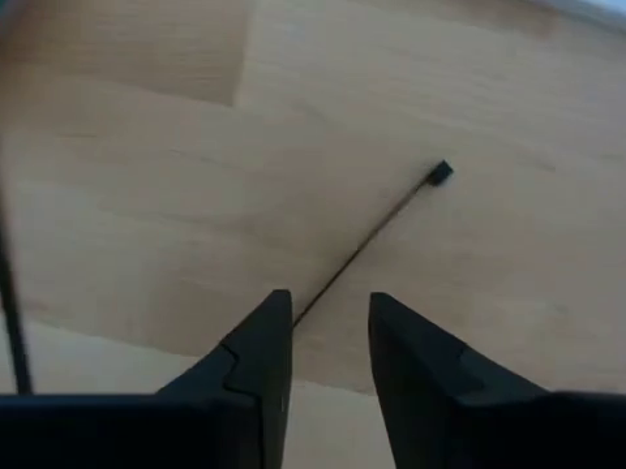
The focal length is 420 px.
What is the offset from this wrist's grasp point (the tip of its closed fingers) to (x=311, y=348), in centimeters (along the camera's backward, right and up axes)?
(-3.4, -0.4, -2.0)

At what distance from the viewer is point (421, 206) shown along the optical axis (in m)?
0.14

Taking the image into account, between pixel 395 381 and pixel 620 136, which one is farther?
pixel 620 136

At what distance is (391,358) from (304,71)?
0.10 m

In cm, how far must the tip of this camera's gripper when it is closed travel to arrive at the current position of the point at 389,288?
4.0

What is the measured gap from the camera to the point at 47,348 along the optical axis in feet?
0.46

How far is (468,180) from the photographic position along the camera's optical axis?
0.14 meters

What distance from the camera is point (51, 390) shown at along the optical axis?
14.2 centimetres

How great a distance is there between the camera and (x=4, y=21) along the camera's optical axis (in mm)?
135

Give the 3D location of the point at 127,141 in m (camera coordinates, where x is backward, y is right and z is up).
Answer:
(-0.139, -0.063, 0.031)

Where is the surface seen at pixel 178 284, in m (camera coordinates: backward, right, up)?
(-0.142, -0.046, -0.017)

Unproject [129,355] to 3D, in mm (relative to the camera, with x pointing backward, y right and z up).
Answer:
(-142, -63, -42)

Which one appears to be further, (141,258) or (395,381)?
(141,258)

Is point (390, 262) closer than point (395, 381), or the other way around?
point (395, 381)

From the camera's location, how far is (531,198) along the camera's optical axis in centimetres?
14.3

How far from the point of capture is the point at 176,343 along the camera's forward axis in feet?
0.47

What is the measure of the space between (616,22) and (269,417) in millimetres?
159

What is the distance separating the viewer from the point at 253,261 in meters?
0.14

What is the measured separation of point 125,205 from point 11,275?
1.89 inches

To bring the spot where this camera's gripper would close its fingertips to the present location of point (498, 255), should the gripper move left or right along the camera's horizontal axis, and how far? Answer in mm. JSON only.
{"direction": "right", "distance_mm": 58}

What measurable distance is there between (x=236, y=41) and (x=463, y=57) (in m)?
0.07

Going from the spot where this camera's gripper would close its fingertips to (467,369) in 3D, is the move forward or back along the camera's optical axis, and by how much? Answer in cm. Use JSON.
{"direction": "back", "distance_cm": 4.3}

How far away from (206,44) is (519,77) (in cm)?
10.2

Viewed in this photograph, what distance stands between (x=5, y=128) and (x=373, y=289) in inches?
5.38

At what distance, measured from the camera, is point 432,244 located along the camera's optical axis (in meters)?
0.14
